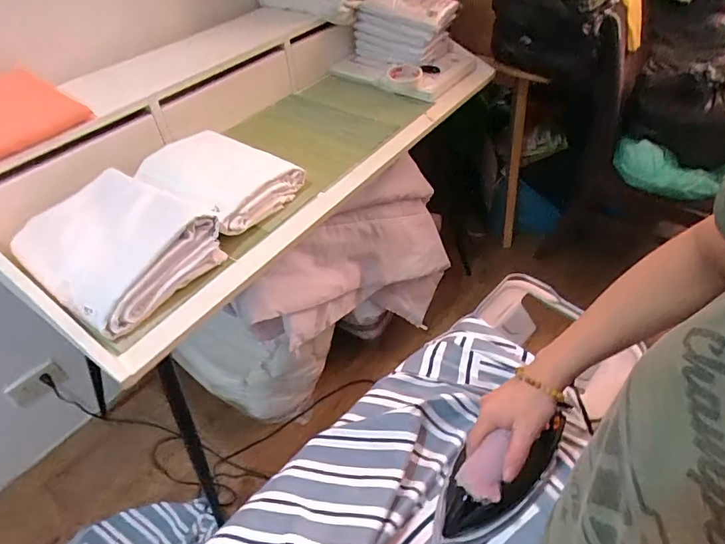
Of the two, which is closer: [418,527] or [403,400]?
[418,527]

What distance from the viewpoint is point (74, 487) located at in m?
1.220

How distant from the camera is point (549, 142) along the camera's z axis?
1.552m

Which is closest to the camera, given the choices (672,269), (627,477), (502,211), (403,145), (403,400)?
(627,477)

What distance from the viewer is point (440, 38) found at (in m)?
1.159

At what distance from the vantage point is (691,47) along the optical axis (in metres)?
1.339

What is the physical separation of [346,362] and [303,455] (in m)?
0.835

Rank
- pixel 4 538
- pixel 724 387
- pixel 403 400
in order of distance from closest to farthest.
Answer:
pixel 724 387 → pixel 403 400 → pixel 4 538

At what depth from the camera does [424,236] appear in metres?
1.312

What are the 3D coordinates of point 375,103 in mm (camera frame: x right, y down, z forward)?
(32, -418, 1135)

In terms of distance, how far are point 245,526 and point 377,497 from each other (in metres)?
0.161

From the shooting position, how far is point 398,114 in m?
1.098

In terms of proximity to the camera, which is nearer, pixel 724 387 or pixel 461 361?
pixel 724 387

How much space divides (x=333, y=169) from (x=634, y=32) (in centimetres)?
94.2

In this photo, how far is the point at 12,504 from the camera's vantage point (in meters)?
1.197

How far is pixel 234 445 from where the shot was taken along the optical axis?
51.65 inches

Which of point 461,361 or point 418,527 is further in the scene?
point 461,361

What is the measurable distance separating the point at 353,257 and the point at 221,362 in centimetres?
47.7

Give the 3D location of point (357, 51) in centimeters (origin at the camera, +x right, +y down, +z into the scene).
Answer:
(-1.1, -59.0, 122.6)

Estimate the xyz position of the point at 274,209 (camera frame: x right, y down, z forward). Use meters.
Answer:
(-0.159, -0.112, 0.833)

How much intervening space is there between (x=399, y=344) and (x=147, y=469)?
808 millimetres

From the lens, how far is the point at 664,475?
0.229 m

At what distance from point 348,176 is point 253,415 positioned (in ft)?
2.530
